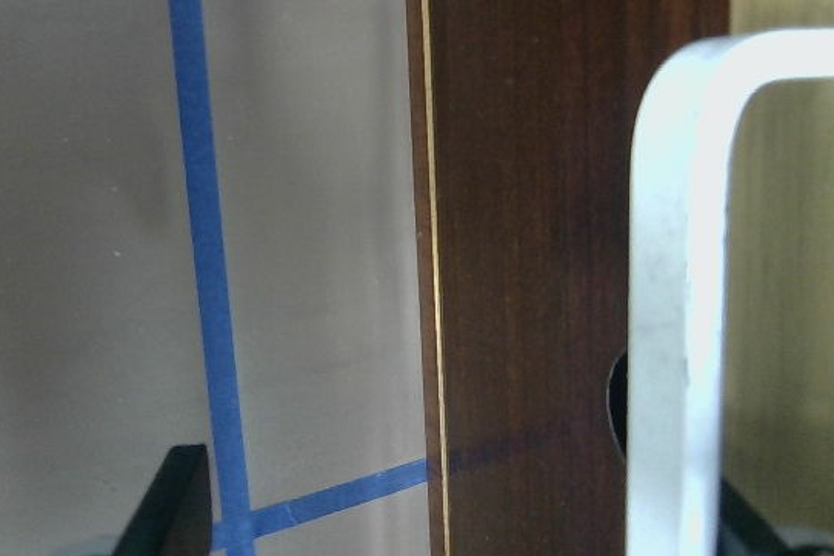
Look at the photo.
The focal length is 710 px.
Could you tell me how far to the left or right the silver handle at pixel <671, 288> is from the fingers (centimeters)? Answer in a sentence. The left-right offset of the silver handle at pixel <671, 288> with respect to the end effector is 4.0 centimetres to the right.
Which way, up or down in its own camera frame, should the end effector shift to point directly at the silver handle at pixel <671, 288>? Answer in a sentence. To aim directly at the silver handle at pixel <671, 288>, the end effector must shift, in its own camera frame, up.
